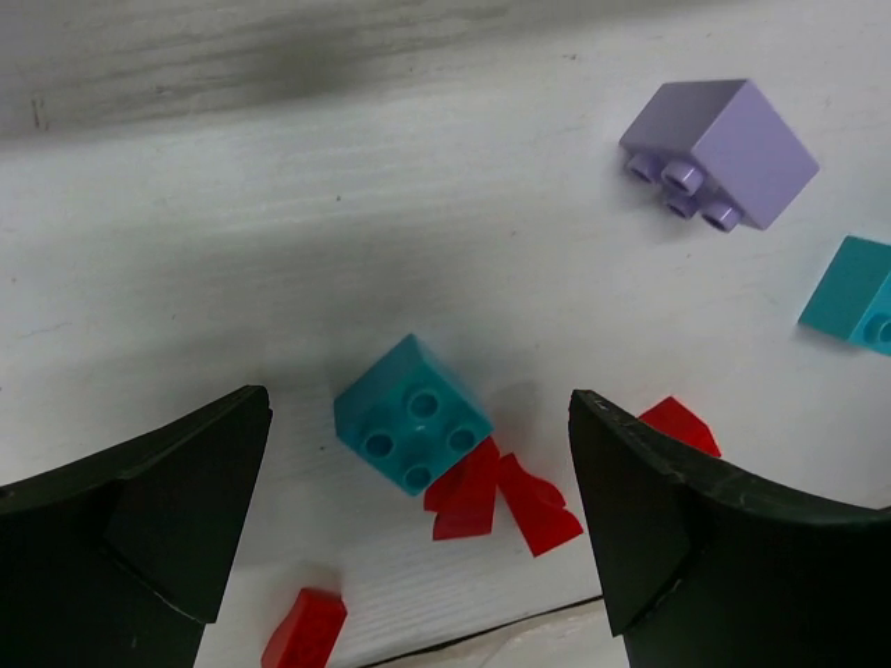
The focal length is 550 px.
**Question:** Poking the light blue lego at column 409, row 418 so it drifts away from the purple lego at column 710, row 139: left or right side, as the camera sees it?
**Answer:** Right.

**Question:** For someone facing the camera, would it be right to tell them the purple lego at column 710, row 139 is on their left compared to the light blue lego at column 409, row 418?
**Answer:** Yes.

**Question:** Suppose one were moved onto the camera's line of sight to the other, both keeping their distances. Which of the purple lego at column 710, row 139 or the red lego at column 670, row 416 would be blocked?
**Answer:** The red lego.

**Question:** Would the purple lego at column 710, row 139 need a longer hook than the red lego at column 670, row 416 to pull it in to the camera?
**Answer:** No.

**Question:** In image coordinates where y increases downward, which object has the smaller y value: the purple lego at column 710, row 139 or the red lego at column 670, row 416?
**Answer:** The purple lego.

